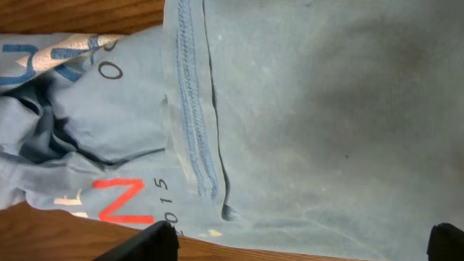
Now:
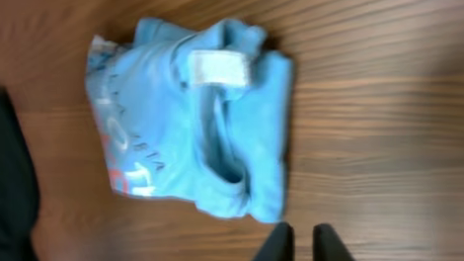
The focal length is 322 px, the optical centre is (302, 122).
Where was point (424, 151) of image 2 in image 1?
out of view
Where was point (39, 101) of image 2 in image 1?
out of view
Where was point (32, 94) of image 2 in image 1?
out of view
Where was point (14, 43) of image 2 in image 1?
out of view
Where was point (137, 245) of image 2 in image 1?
out of view
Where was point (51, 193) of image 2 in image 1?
out of view
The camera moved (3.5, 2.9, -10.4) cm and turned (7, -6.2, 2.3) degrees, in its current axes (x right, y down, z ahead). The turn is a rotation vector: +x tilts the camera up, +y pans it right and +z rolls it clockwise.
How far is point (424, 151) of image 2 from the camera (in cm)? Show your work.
In image 1: out of view, so can't triangulate
Depth ~ 27.6 cm
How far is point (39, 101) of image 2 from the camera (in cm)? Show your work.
In image 1: out of view, so can't triangulate
Depth ~ 44.8 cm
